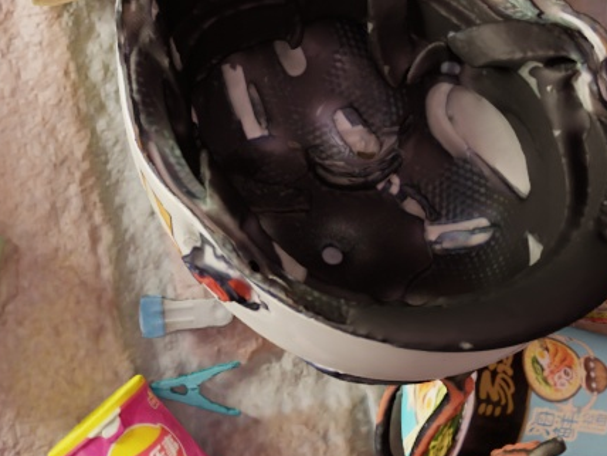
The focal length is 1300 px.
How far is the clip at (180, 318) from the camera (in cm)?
77.0
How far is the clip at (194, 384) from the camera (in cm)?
77.3
